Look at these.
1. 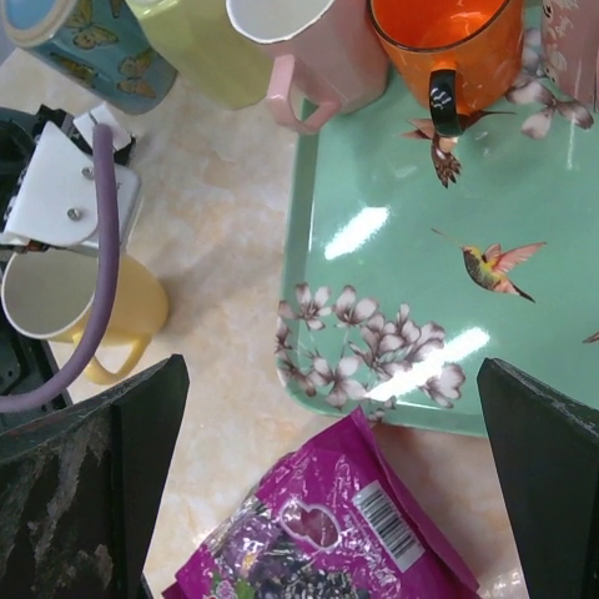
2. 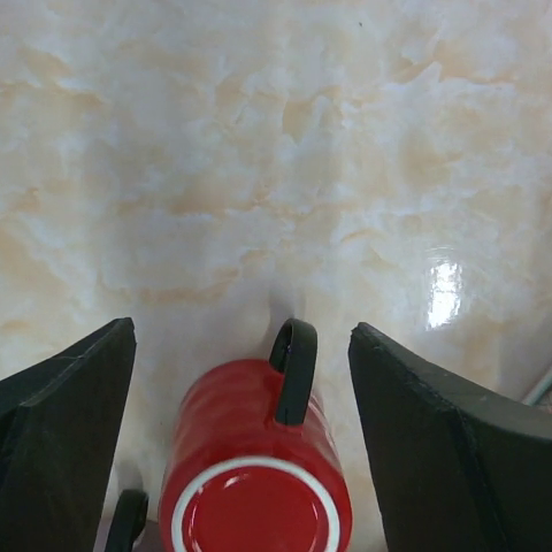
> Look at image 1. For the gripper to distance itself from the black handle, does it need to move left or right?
left
